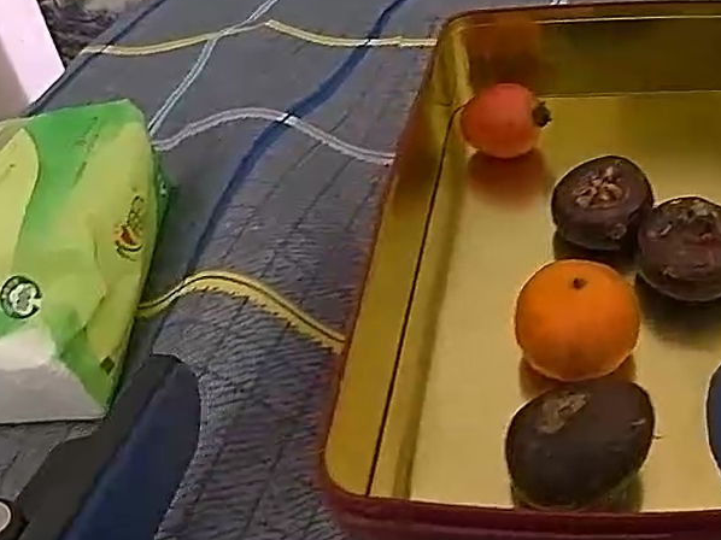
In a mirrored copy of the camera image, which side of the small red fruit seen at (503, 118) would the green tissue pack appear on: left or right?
right
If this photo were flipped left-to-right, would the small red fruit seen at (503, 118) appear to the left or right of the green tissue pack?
left
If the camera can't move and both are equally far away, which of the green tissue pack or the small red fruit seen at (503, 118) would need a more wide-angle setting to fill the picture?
the green tissue pack
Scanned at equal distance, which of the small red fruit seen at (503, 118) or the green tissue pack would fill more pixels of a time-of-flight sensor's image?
the green tissue pack
